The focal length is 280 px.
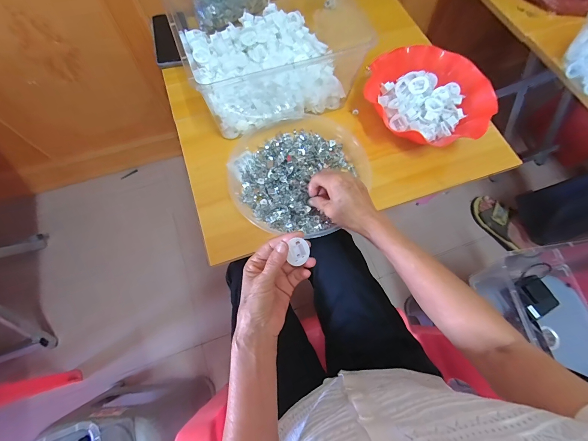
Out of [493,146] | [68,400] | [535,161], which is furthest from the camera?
[535,161]

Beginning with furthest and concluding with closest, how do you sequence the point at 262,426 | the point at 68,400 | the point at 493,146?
1. the point at 68,400
2. the point at 493,146
3. the point at 262,426

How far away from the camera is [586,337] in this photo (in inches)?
23.50

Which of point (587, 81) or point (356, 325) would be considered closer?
point (356, 325)

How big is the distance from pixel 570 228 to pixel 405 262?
77.8 centimetres

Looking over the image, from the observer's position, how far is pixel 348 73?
57.3 centimetres

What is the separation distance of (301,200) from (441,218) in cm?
82.4

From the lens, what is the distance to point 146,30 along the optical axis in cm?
66.9

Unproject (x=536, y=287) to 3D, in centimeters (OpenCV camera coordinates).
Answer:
(53.0, 14.6, 61.2)

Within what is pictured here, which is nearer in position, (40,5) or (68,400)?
(40,5)

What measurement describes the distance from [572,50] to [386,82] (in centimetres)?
44.8

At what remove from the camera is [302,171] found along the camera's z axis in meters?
0.481

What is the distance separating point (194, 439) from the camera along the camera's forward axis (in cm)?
36.1

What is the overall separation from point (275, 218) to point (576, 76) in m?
0.727

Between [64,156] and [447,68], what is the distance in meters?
1.108

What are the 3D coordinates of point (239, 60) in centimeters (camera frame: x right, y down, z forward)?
(-10.6, -30.9, 54.2)

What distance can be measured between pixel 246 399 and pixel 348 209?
0.259 metres

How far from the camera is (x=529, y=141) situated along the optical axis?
3.695ft

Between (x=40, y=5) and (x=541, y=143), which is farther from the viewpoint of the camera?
(x=541, y=143)

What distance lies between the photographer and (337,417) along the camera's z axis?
0.995ft

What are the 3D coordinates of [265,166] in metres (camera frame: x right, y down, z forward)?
(-0.050, -0.096, 0.498)

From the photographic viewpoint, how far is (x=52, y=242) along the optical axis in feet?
3.280

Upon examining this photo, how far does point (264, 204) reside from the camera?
46.8cm
